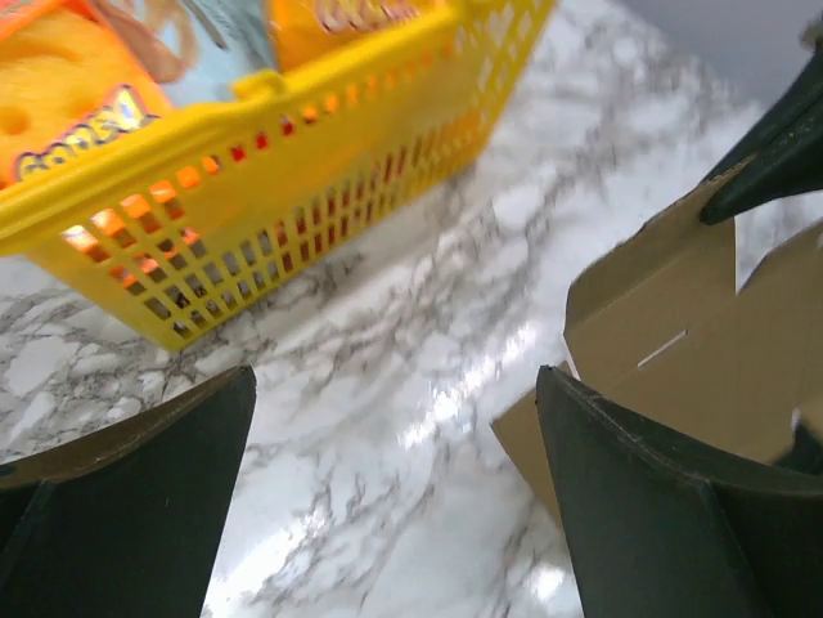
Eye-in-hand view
<question>Compute the distance along the gripper's forward axis from the finger tips to the basket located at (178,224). I need it in millimetres. Tell me briefly.</question>
<answer>Still 148 mm.</answer>
<question>sideways offset the basket vs gripper
I need it in millimetres. Tell me briefly.</question>
<answer>For the basket: 133 mm left.</answer>
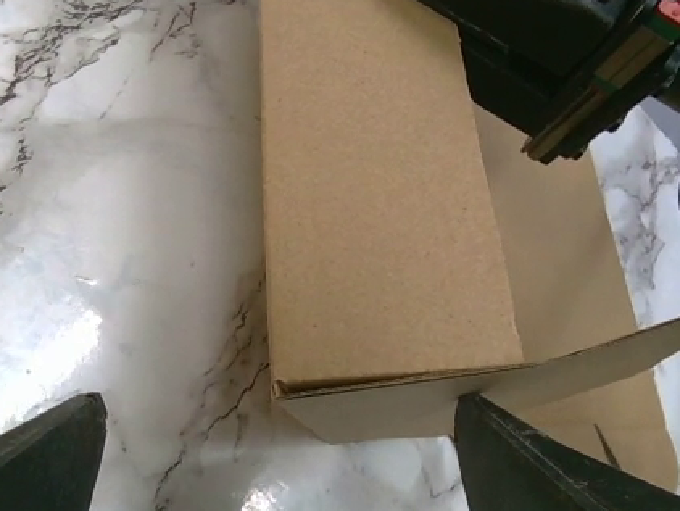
<question>Compute the distance along the gripper's forward axis from the finger tips to the box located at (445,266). I need it in millimetres. Tell me briefly.</question>
<answer>Still 15 mm.</answer>
<question>sideways offset the box vs gripper
I need it in millimetres. Tell me briefly.</question>
<answer>For the box: 36 mm right.</answer>
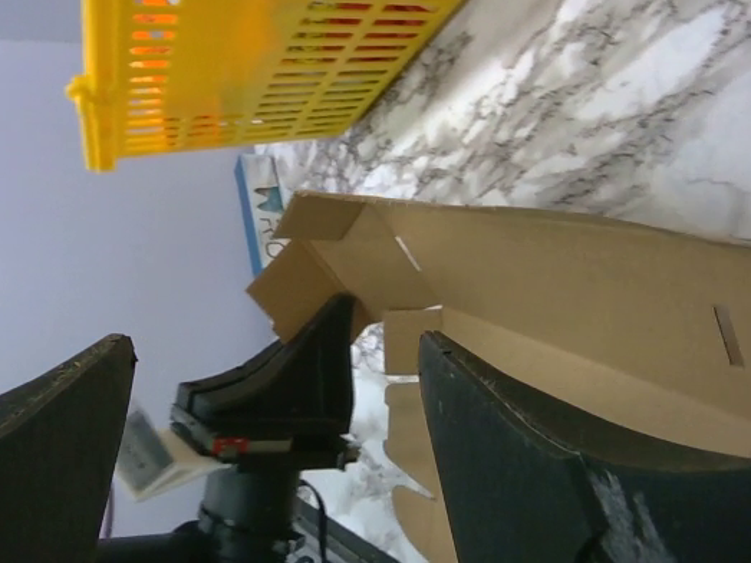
<question>Compute the distance along the gripper's forward axis from the finger tips to the basket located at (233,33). I need it in millimetres. Tell me briefly.</question>
<answer>Still 248 mm.</answer>
<question>sideways offset the paper box located at (623,318) vs gripper
I need it in millimetres. Tell me briefly.</question>
<answer>For the paper box located at (623,318): 144 mm right.</answer>
